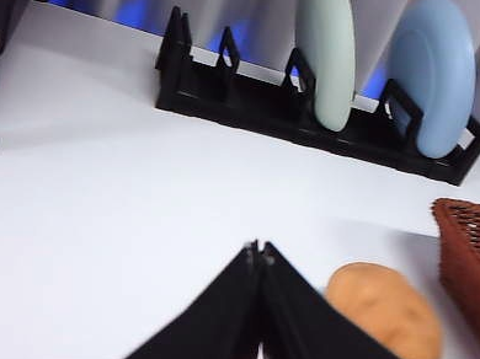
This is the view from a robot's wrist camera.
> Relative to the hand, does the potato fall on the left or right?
right
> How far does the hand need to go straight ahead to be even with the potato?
around 18.5 cm
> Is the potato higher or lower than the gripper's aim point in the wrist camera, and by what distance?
down: 15.1 cm
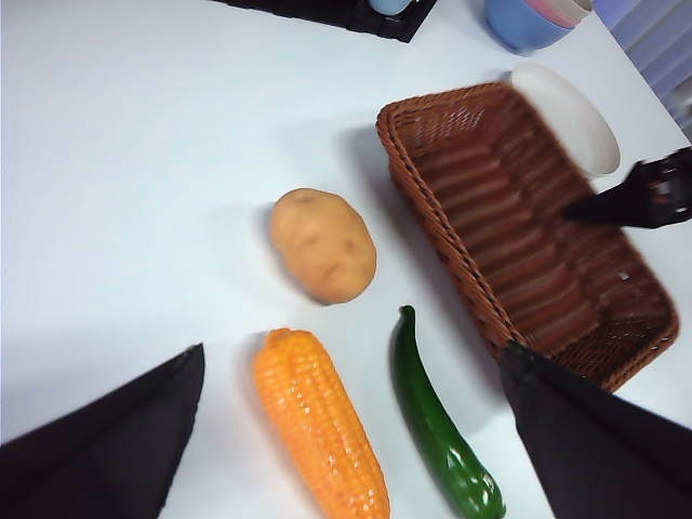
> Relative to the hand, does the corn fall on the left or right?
left
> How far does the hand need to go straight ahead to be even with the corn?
around 11.4 cm
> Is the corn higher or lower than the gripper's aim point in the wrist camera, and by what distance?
down: 11.6 cm
